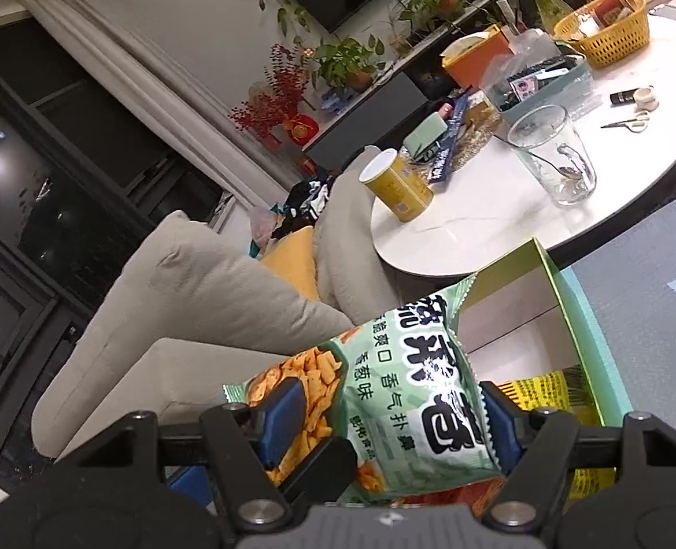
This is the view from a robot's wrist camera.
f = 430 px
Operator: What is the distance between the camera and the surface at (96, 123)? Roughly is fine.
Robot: 1.79 meters
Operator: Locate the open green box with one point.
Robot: (568, 317)
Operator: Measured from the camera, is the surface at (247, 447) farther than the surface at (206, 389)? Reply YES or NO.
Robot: NO
